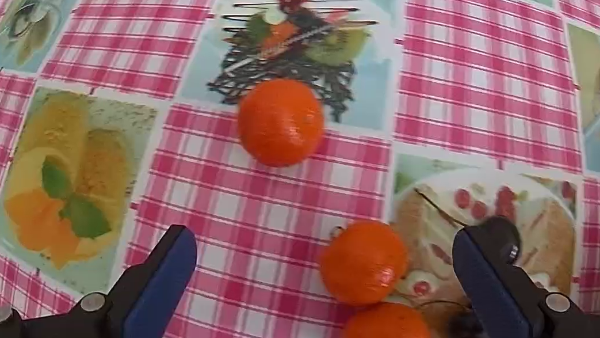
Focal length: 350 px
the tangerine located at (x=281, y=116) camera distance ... 149 mm.
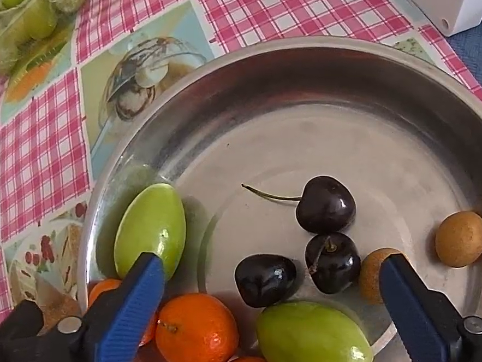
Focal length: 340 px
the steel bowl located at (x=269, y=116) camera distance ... 194 mm.
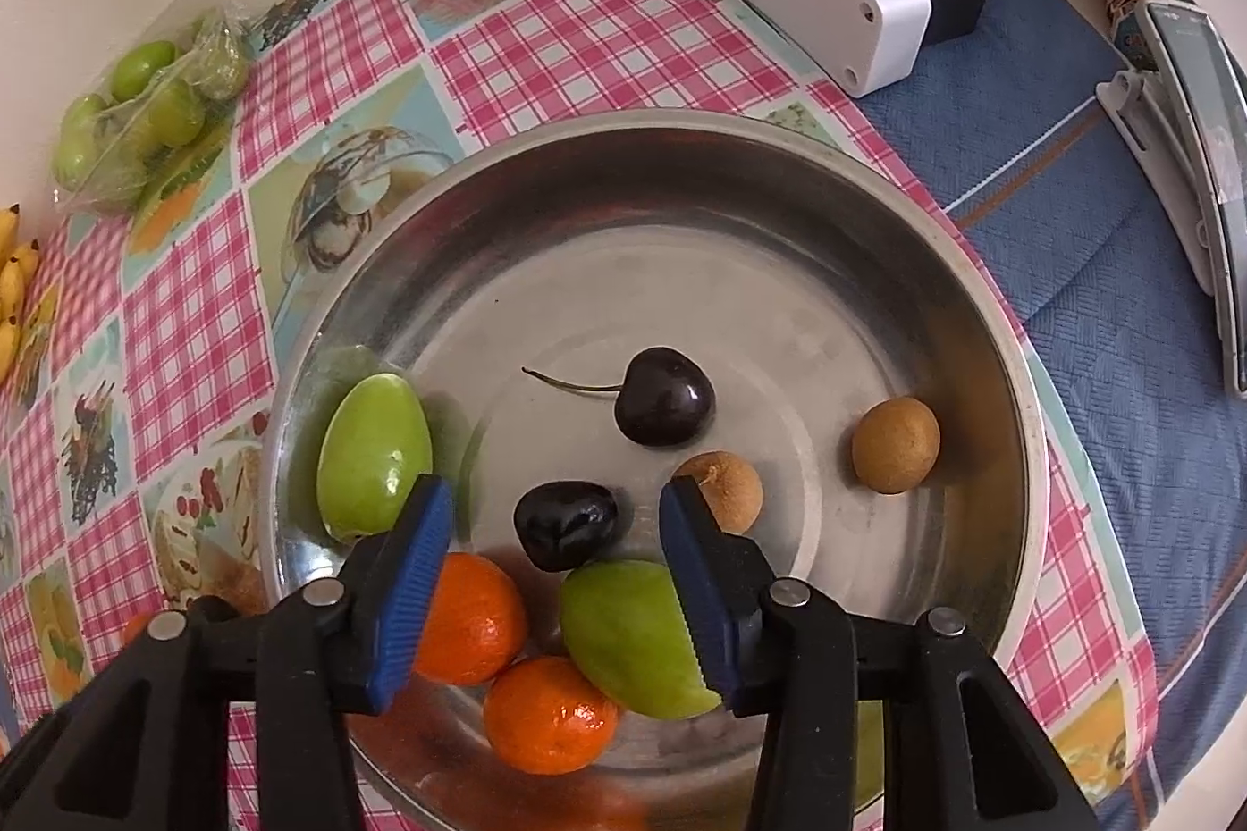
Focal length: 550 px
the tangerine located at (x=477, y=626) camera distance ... 132 mm.
